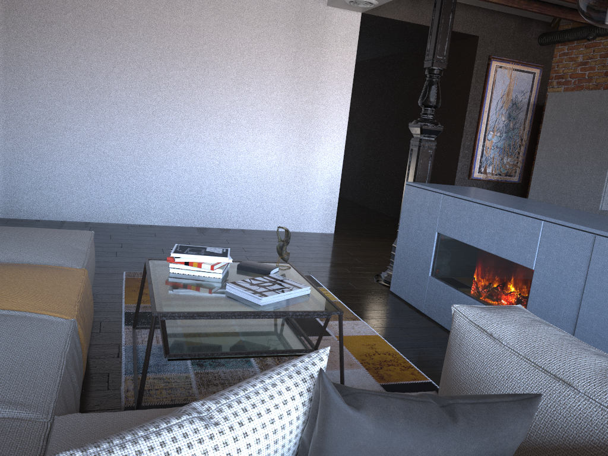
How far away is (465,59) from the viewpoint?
20.8 ft

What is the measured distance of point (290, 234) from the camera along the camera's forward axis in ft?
8.77

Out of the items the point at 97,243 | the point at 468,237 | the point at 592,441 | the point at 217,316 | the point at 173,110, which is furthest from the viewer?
the point at 173,110

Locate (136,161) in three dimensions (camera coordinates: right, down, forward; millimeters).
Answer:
(-1659, -697, 5226)

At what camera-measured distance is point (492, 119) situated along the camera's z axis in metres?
6.35

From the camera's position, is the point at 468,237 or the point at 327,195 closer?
the point at 468,237

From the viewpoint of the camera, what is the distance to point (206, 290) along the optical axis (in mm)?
2247

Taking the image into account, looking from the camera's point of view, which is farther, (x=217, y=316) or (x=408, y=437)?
(x=217, y=316)

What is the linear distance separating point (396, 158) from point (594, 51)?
9.38ft

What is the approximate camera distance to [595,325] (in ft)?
7.41

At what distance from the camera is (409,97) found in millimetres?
7548

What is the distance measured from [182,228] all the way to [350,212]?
316 centimetres

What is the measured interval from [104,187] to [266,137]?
67.5 inches

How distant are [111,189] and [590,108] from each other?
4744 mm

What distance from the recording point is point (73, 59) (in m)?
4.86

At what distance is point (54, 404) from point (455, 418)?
104cm

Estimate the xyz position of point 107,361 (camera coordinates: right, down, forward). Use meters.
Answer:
(-0.89, 0.59, 2.38)

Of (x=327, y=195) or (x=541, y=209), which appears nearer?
(x=541, y=209)

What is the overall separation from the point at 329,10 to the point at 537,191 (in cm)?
295

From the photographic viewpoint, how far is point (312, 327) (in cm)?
305

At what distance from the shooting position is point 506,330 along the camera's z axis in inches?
56.9

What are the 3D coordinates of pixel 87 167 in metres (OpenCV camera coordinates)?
(-2.10, -0.62, 5.10)

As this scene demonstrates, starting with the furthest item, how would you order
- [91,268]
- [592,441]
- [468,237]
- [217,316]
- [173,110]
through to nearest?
[173,110] → [468,237] → [91,268] → [217,316] → [592,441]
